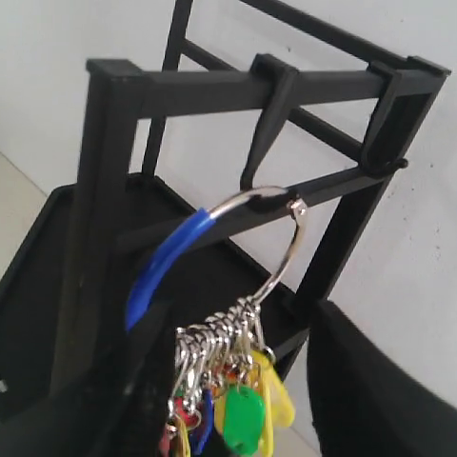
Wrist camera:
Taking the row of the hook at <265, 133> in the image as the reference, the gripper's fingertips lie below it.
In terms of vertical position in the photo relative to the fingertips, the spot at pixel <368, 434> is further down.
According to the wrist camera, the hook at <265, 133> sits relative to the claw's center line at 3.9 centimetres up.
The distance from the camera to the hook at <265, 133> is 16.7 centimetres.
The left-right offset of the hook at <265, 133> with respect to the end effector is 0.7 centimetres right.
